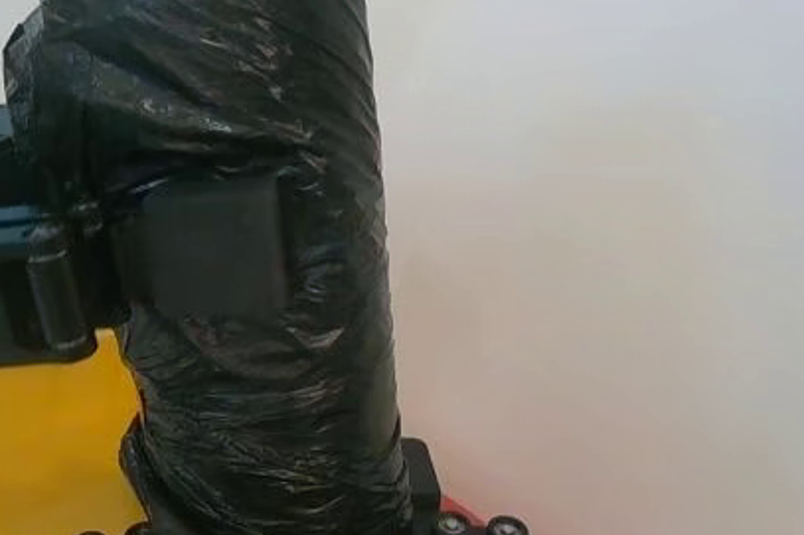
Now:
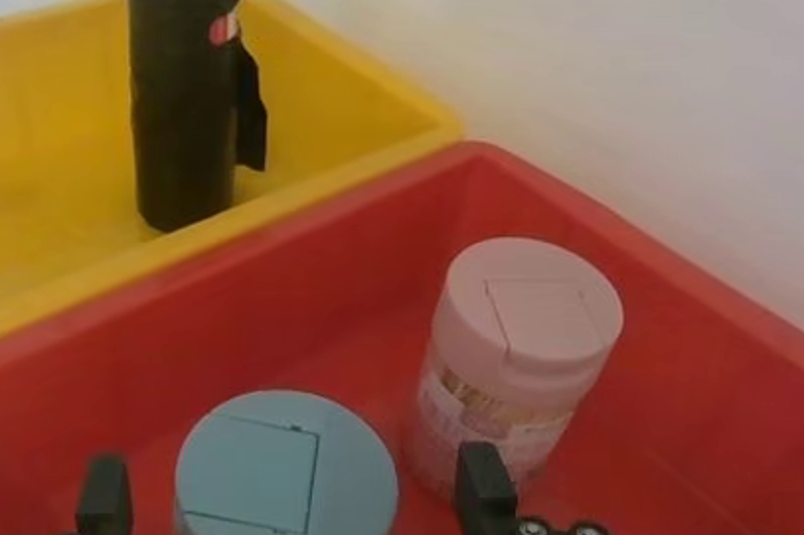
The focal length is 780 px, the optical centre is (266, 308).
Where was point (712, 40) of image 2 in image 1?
[538, 418]
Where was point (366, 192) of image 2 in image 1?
hidden
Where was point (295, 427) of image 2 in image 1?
out of view
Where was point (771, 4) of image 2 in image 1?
[570, 405]
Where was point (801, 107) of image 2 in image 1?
[589, 466]
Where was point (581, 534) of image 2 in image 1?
on the gripper
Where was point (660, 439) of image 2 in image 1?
out of view
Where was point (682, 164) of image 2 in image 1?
[521, 489]
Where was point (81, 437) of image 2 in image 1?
out of view
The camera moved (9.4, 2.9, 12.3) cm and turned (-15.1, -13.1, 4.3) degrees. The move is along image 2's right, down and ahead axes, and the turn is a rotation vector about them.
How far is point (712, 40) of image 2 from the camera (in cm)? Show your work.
Match in image 1: (538, 418)
Lens distortion: small
With the camera's turn undone = (538, 418) rotated by (15.1, 13.1, -4.3) degrees = (761, 181)
Disparity in y = 181 - 40 = 141 px
Pixels from centre = 181 - 308 = -127 px
Depth = (focal length × move down - pixels from centre × move ahead) / disparity = (780 × 2.9 - (-127) × 12.3) / 141 = (2262 - (-1562.1)) / 141 = 3824.1 / 141 = 27.1 cm
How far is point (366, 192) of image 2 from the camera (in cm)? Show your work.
Match in image 1: hidden, so can't triangulate
Depth by eye ≈ 26.2 cm
